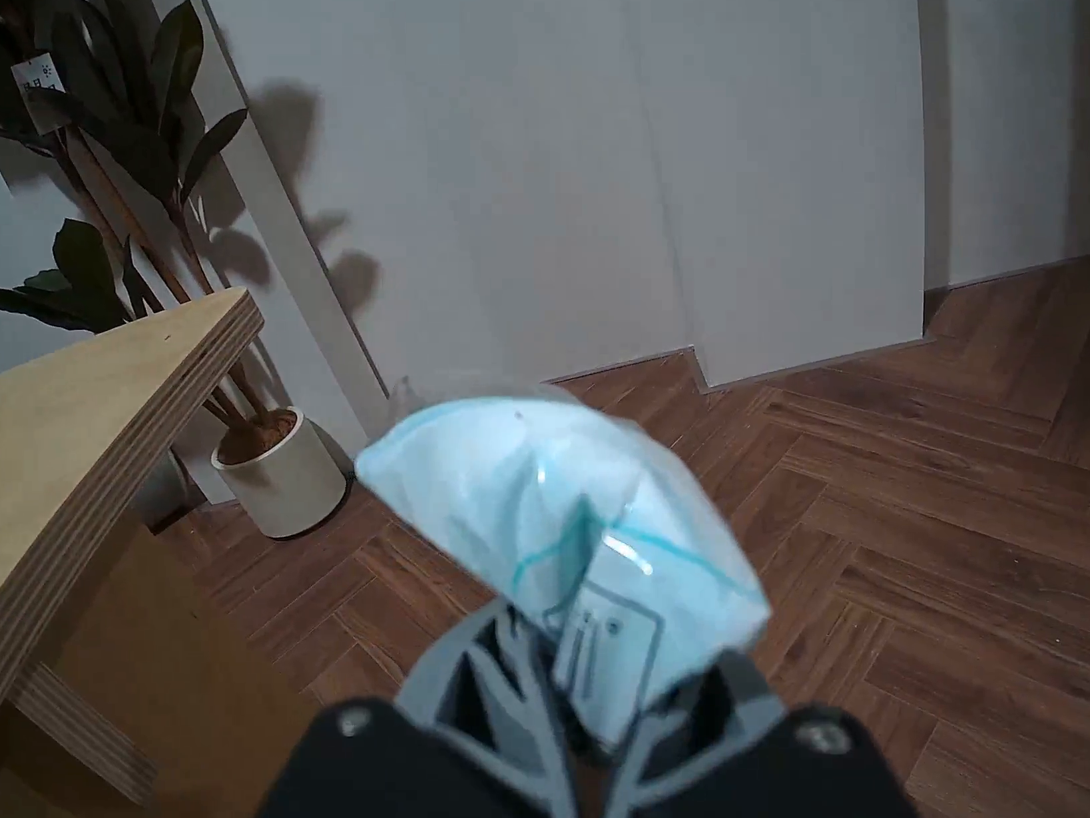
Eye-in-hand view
How much jaw opening does the pale blue packet at x=556, y=523 require? 3.5 cm
what depth is the pale blue packet at x=556, y=523 at 9.9 cm
The pale blue packet at x=556, y=523: how long? 5.9 cm
